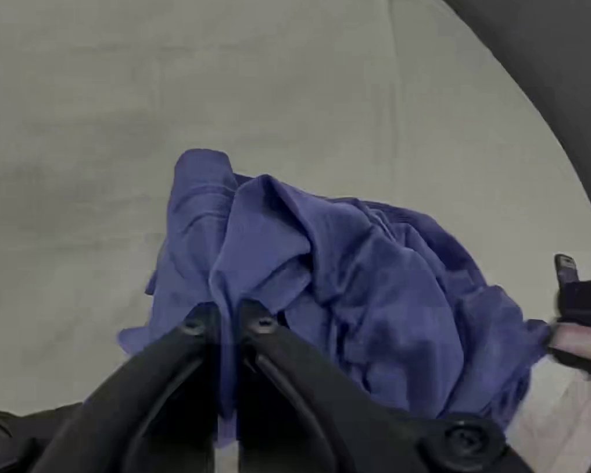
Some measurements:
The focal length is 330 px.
The z-distance from the camera to point (133, 302) is 22.1 centimetres.
Point (4, 29) sits 22.8 centimetres from the camera.
In the real scene, point (43, 38) and point (493, 224) are separated by 62.6 centimetres, point to point.
The z-distance from the camera to point (43, 38) is 25.0 centimetres.
In the real scene, point (160, 141) and point (499, 177) are separated by 50.2 centimetres, point to point.
